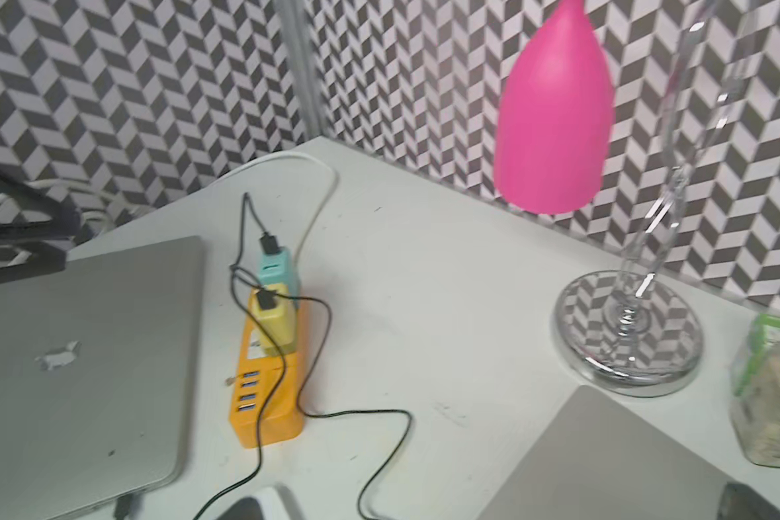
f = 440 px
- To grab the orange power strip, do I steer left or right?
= left
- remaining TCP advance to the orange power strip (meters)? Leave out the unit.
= 0.24
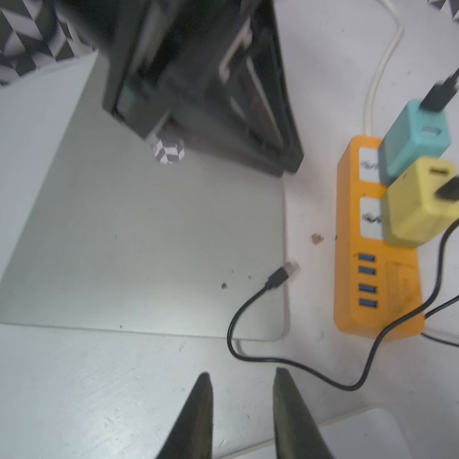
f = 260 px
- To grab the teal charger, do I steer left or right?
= right
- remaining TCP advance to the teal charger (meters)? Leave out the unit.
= 0.12
